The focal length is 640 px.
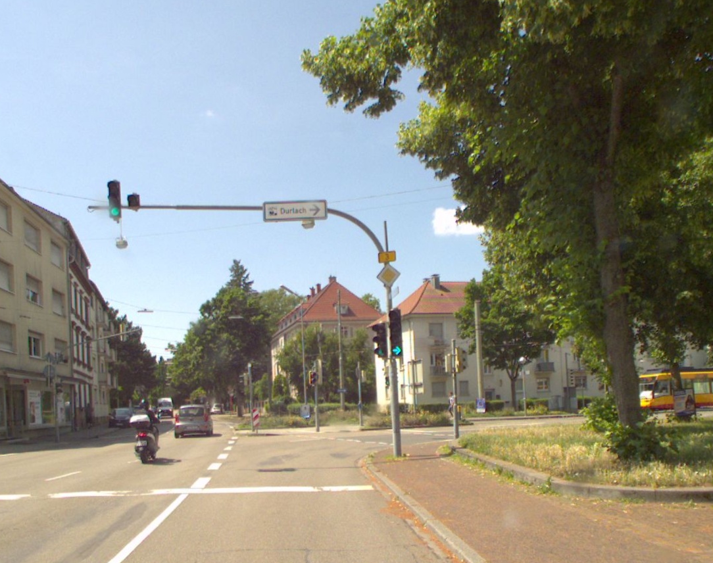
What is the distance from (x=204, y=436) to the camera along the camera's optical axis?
26.9m

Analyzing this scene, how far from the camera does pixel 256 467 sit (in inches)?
538

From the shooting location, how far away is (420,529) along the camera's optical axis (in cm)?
699

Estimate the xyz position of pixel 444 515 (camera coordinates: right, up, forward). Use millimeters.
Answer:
(1044, -2791, 7478)

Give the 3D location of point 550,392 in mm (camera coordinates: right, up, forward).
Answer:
(19758, -11654, 68040)

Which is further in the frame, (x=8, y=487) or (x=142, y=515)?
(x=8, y=487)

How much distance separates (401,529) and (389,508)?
1427mm

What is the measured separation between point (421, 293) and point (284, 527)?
6191cm

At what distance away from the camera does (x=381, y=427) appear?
3042 centimetres

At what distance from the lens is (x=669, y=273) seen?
52.0 feet

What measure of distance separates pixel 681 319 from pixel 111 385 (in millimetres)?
56136

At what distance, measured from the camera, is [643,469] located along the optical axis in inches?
329

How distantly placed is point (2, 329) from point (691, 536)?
31074 mm

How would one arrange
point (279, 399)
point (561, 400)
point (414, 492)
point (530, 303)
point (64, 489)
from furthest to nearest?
point (279, 399) > point (561, 400) > point (530, 303) > point (64, 489) > point (414, 492)

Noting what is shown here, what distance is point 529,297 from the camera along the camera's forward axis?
17.6m

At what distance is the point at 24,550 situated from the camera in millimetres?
6077

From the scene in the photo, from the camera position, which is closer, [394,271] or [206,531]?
[206,531]

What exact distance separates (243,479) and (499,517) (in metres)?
5.79

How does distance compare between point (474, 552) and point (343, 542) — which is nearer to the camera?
point (474, 552)

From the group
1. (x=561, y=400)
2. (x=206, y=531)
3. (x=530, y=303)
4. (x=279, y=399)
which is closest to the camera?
(x=206, y=531)

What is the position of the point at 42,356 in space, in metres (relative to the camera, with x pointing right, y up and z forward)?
(-17.93, -4.08, 34.37)

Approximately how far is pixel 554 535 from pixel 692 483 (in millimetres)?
2636

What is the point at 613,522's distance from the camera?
6598mm
